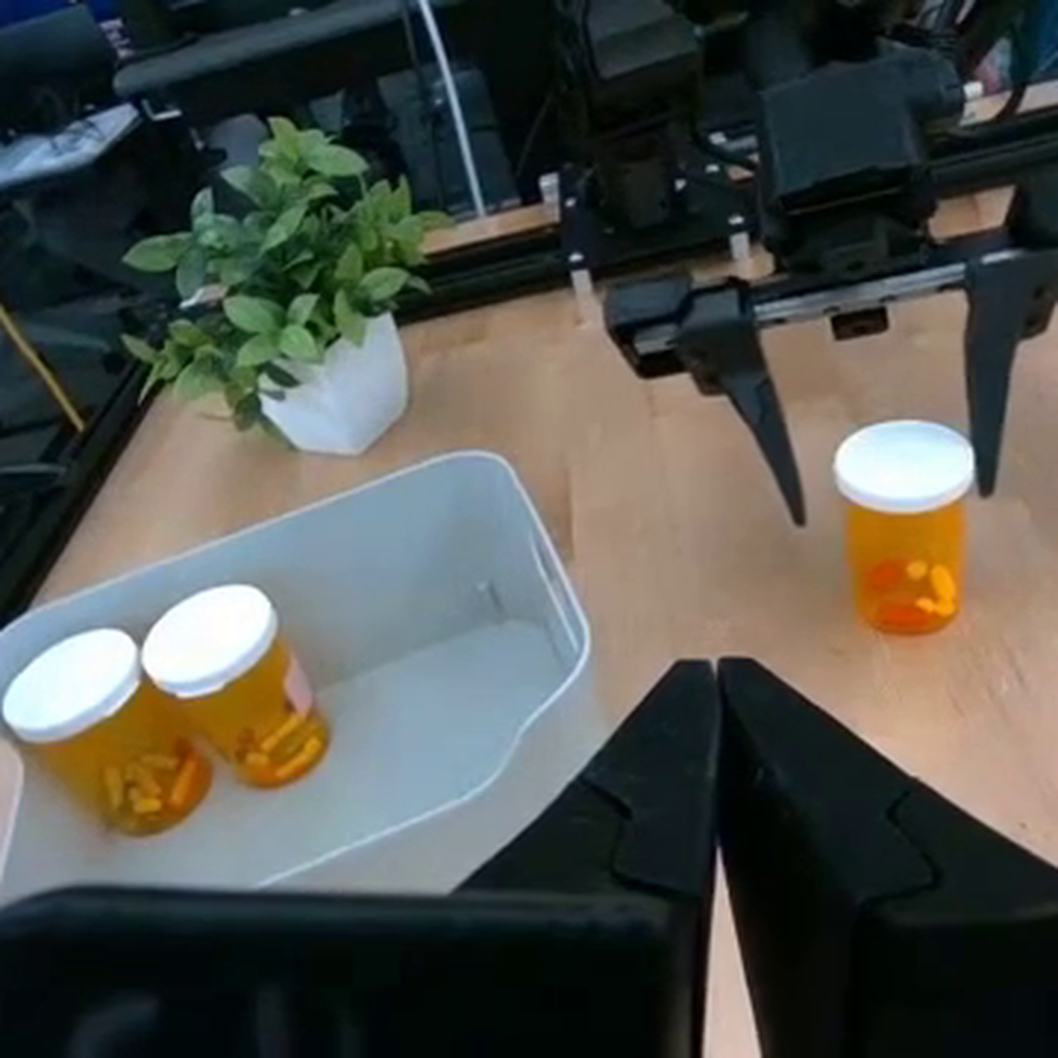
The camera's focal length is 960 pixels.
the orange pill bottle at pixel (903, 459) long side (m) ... 0.075
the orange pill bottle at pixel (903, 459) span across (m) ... 0.037
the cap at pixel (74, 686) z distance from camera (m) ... 0.320
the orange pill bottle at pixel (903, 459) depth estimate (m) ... 0.322
